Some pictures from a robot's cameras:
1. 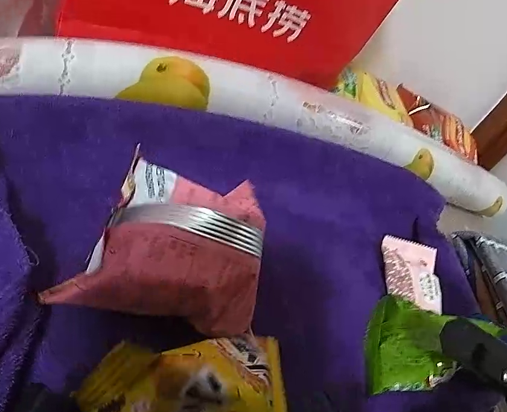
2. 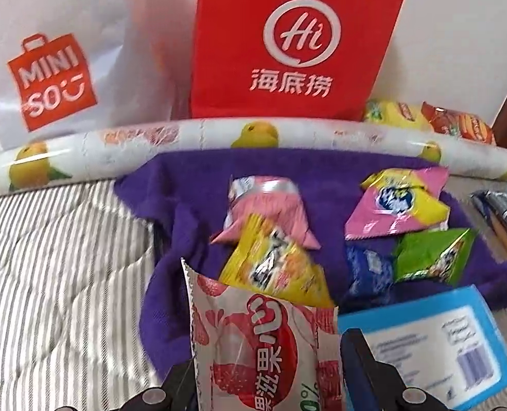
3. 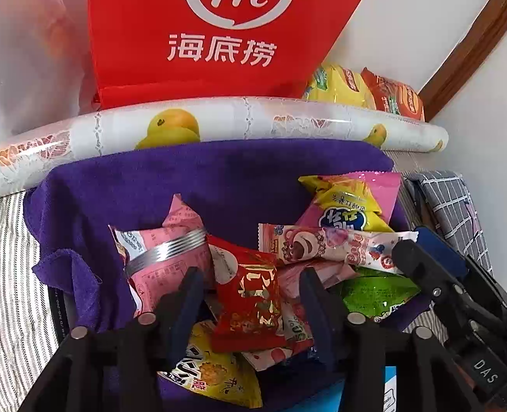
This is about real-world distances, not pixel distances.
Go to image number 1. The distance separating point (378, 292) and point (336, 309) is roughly 48 mm.
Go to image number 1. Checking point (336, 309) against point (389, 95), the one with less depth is point (336, 309).
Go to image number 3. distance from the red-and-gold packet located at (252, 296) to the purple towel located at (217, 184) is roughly 110 mm
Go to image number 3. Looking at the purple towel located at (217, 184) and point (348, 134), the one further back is point (348, 134).
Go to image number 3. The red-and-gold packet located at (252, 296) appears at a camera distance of 128 mm.
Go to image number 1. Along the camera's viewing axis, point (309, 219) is 250 mm out.
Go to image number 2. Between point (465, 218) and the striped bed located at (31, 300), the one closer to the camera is the striped bed located at (31, 300).
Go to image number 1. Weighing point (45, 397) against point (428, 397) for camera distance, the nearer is point (45, 397).
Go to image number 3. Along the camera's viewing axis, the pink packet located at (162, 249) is 127 mm out.
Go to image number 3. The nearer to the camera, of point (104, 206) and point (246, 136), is point (104, 206).
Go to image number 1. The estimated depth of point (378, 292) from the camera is 241 mm.
